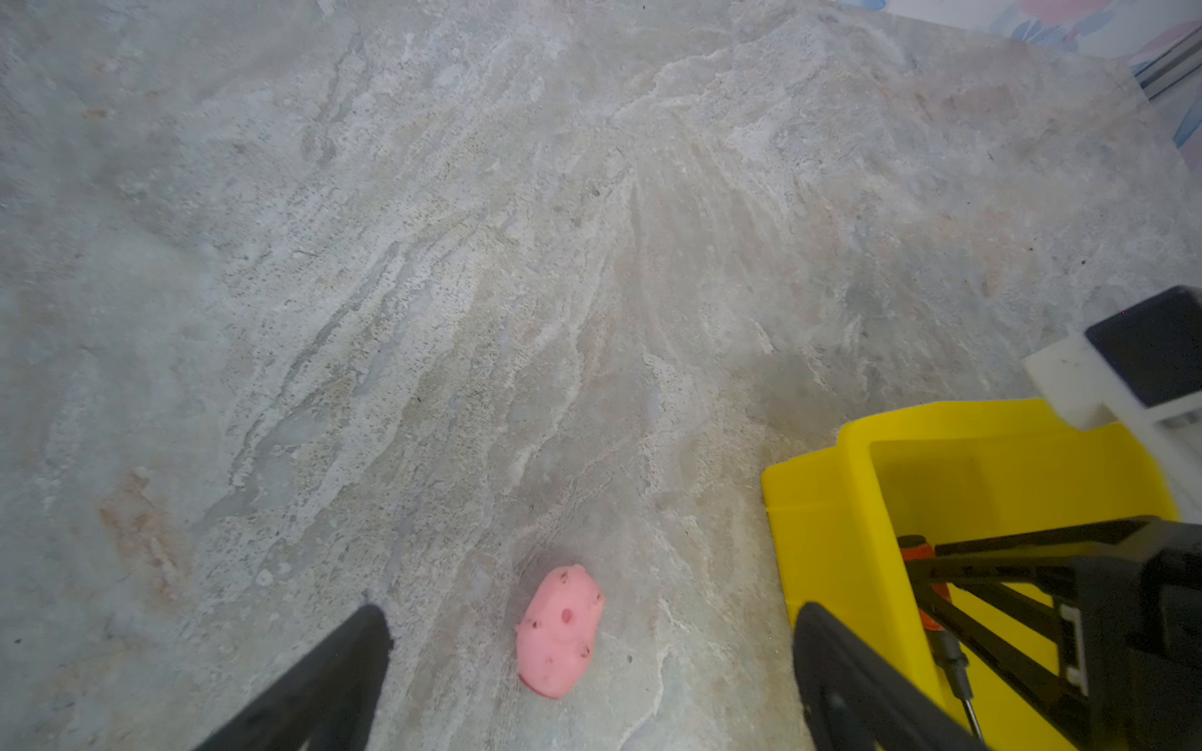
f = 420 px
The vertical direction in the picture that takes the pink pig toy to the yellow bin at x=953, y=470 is up.
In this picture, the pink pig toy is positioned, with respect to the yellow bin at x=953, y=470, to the left.
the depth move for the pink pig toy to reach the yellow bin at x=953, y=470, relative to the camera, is farther
